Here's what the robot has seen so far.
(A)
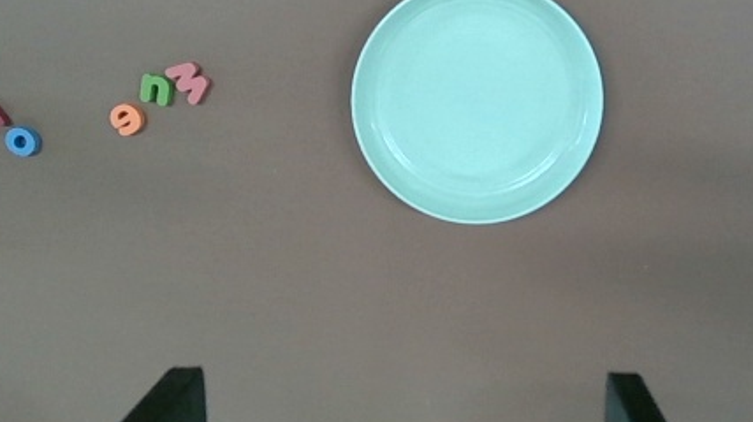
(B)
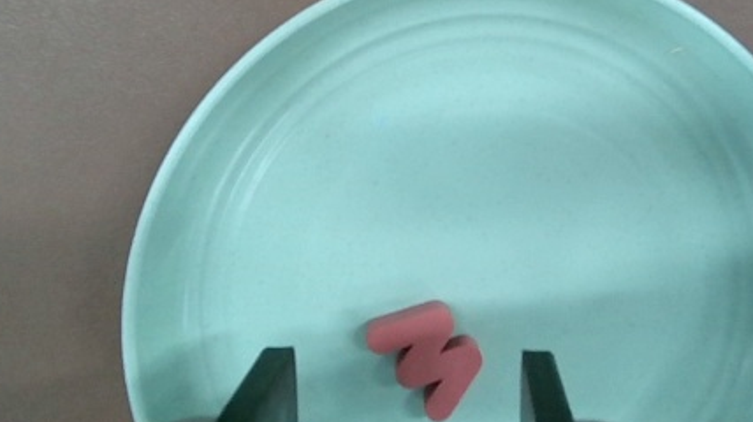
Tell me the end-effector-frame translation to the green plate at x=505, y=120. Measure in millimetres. Right by 25 mm, up by 61 mm and forward by 42 mm.
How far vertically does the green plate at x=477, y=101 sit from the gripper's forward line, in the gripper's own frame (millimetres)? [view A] Up by 45 mm.
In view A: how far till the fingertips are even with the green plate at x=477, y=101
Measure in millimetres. 400 mm.
